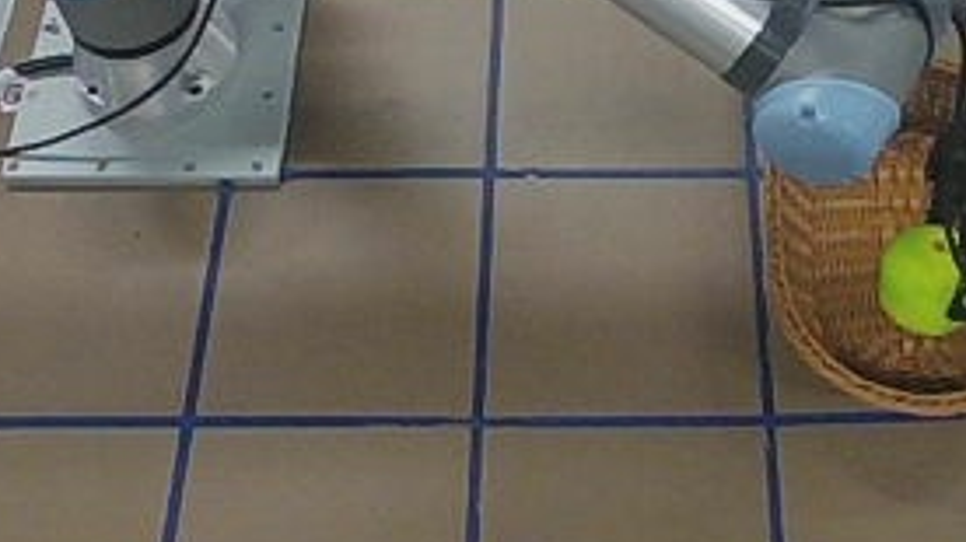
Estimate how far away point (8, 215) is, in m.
1.161
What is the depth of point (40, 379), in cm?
108.4
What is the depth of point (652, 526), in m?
1.023
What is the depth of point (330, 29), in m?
1.267
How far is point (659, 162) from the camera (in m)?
1.190
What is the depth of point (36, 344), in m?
1.099
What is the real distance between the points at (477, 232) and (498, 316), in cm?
8.4
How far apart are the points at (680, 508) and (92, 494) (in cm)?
47.1
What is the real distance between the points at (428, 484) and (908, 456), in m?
0.389
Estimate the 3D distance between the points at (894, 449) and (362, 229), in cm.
49.9
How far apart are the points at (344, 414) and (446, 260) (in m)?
0.163
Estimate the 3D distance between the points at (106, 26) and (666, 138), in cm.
49.7
